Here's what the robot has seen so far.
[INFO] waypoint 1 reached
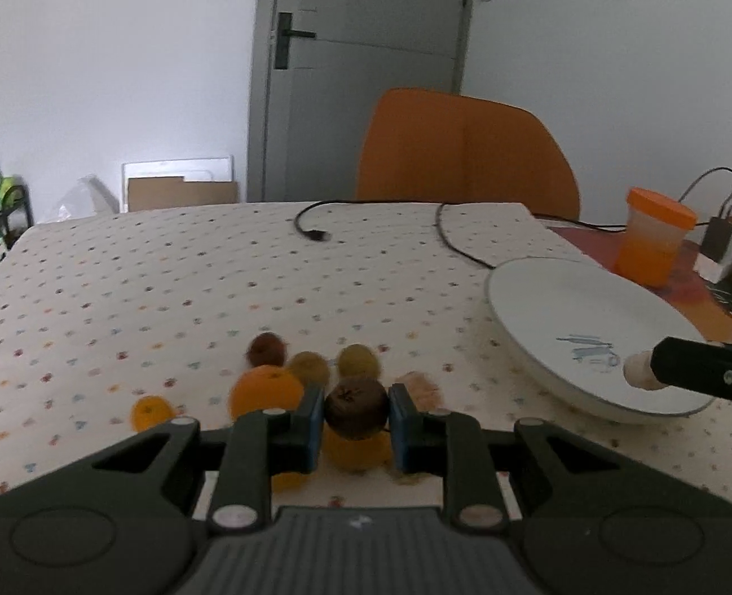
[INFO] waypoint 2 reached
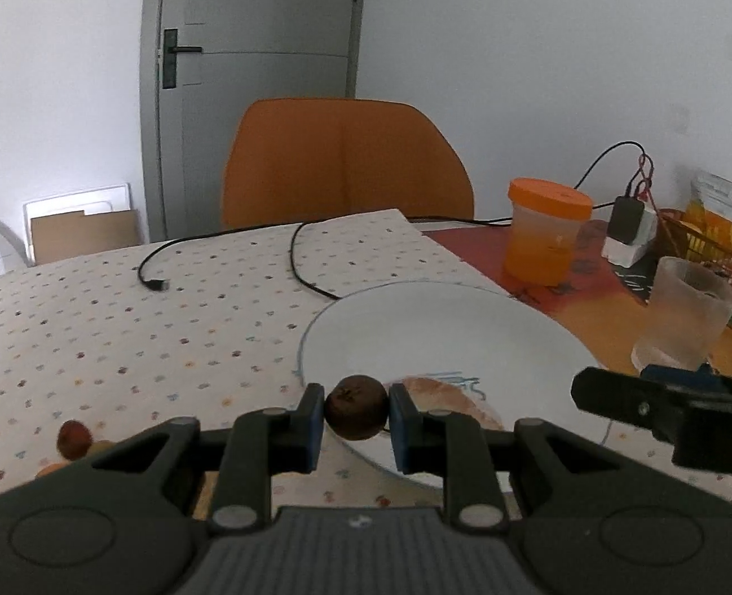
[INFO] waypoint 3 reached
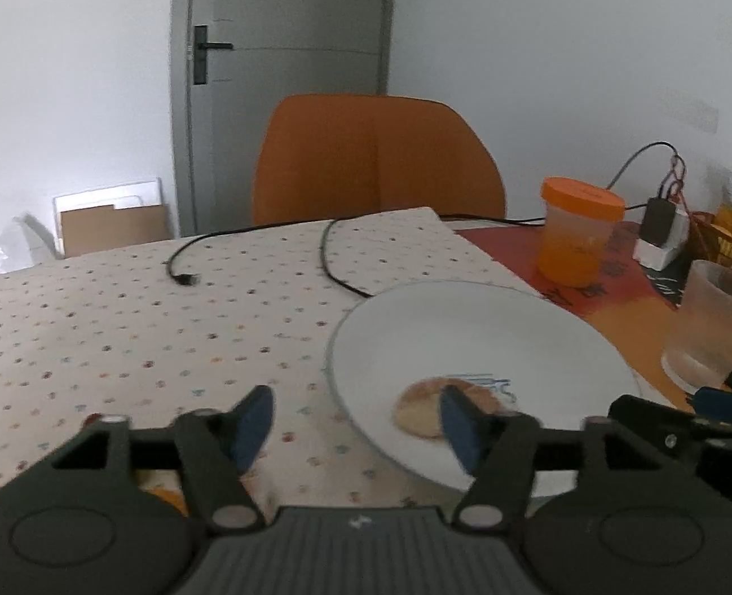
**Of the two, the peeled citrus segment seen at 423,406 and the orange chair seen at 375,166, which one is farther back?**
the orange chair

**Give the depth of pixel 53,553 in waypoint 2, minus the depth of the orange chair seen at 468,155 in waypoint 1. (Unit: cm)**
-73.6 centimeters

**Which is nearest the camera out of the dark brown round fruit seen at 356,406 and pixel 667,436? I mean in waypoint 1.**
the dark brown round fruit seen at 356,406

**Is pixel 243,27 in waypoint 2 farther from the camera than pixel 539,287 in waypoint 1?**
yes

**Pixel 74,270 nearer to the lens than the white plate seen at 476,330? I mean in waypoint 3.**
no

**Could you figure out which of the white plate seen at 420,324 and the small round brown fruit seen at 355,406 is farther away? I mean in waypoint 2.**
the white plate

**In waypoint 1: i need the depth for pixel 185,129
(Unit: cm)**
144.0 centimeters

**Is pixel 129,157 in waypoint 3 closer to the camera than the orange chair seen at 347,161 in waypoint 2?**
no

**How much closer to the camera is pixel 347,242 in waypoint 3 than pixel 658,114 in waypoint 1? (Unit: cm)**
29.4 centimeters

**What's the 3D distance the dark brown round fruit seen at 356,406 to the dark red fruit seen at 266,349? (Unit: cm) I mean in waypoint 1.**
12.5 centimeters

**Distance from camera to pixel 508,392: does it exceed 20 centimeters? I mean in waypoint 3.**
yes

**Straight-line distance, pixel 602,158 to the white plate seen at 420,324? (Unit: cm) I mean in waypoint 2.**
72.5 centimeters

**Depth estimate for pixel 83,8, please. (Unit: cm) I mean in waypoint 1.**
103.4 centimeters

